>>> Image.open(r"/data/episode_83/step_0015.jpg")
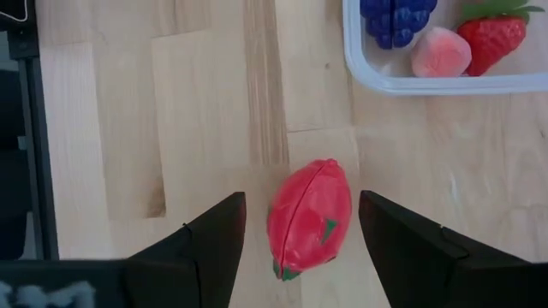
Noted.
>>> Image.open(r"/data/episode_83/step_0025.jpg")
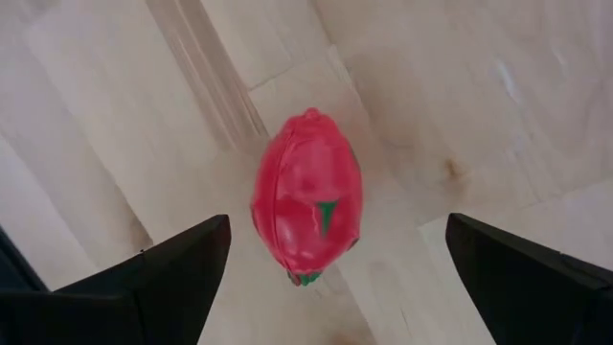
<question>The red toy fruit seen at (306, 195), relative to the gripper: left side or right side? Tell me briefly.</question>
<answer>Left, judging by the image.</answer>
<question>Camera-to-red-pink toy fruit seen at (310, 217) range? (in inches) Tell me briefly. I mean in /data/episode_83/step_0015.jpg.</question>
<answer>Somewhere near 5.8 inches.</answer>
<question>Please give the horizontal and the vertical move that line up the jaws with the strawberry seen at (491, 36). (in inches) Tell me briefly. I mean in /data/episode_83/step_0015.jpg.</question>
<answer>Approximately 4.3 inches to the right and 2.5 inches up.</answer>
